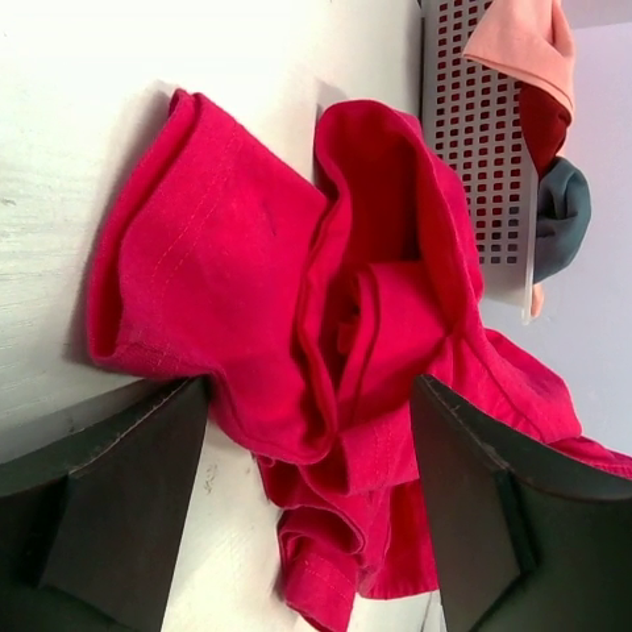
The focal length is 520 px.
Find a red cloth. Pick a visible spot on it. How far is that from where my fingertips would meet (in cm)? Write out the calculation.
Where the fingertips would meet: at (307, 382), depth: about 14.9 cm
Red cloth: at (544, 119), depth: about 38.6 cm
Ahead = object depth - fingertip depth = 38.6 - 14.9 = 23.7 cm
Right of the fingertips: about 17.0 cm
Down from the fingertips: about -17.2 cm
Straight-line distance = sqrt(ahead^2 + right^2 + down^2) = sqrt(23.7^2 + 17.0^2 + (-17.2)^2) = 33.9 cm
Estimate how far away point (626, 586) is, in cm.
5.1
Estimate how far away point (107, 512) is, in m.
0.08
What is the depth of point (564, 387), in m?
0.33
